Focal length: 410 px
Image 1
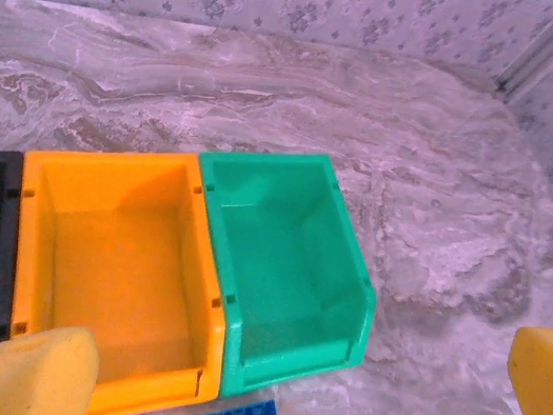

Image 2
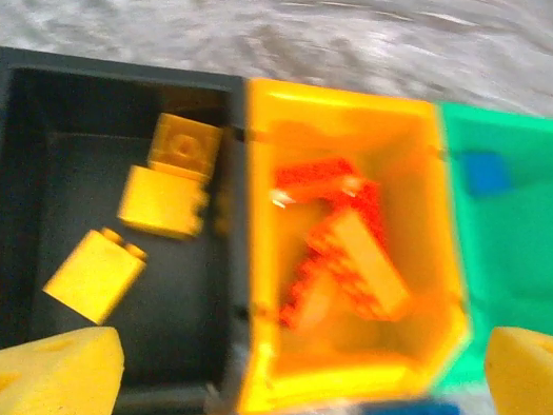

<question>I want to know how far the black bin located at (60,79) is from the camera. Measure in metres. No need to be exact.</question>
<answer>0.20 metres.</answer>
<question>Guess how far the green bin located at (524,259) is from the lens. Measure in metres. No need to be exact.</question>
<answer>0.32 metres.</answer>
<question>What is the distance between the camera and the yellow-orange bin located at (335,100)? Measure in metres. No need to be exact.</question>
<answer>0.24 metres.</answer>
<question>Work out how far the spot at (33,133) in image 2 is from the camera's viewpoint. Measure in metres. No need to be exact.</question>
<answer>0.23 metres.</answer>
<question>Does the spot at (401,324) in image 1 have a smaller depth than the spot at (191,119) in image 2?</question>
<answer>No.</answer>
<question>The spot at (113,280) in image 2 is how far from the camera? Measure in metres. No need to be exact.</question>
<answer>0.22 metres.</answer>
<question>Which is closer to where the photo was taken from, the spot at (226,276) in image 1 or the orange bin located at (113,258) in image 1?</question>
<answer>The spot at (226,276) in image 1.</answer>
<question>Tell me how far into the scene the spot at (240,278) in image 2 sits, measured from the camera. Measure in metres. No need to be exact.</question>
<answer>0.20 metres.</answer>
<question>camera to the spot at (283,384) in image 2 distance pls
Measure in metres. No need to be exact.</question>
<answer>0.23 metres.</answer>
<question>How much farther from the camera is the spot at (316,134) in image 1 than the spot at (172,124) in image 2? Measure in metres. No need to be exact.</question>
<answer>0.26 metres.</answer>
